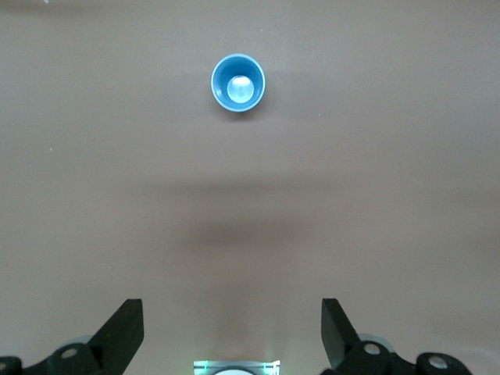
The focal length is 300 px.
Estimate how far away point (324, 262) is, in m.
0.627
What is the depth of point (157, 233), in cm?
60.8
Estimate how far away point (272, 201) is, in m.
0.592
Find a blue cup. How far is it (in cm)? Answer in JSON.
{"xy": [238, 80], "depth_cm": 52.5}
